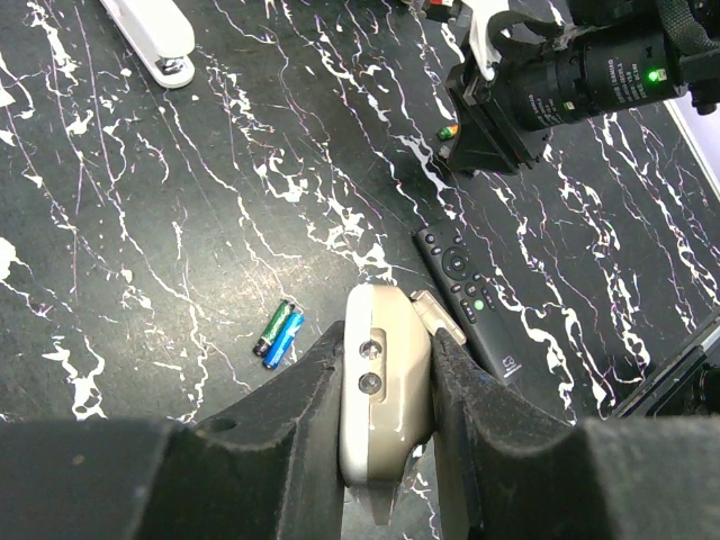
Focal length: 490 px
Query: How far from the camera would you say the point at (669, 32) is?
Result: 24.9 centimeters
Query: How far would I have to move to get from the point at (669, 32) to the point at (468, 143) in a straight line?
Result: 16.9 centimeters
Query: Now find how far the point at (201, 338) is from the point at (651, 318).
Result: 45.7 centimeters
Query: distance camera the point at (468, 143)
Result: 39.8 centimeters
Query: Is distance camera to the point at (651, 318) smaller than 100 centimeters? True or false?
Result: True
